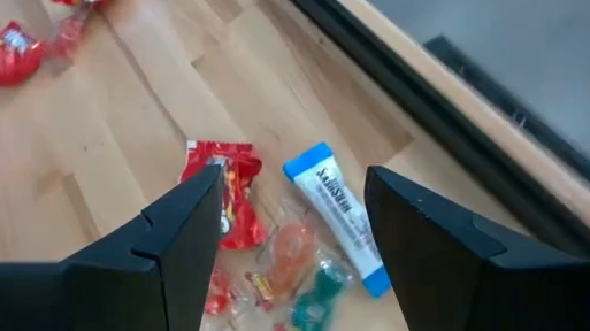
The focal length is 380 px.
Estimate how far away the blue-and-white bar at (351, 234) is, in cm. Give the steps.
True span ≈ 9.5 cm
Edges: (303, 153), (385, 292)
Apparent span = √((385 - 303)² + (292 - 153)²) = 161 px
Distance from the camera = focal length × true span / apparent span = 380 × 9.5 / 161 = 22.4 cm
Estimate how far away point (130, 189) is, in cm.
28.5
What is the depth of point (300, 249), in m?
0.235
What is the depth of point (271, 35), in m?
0.303
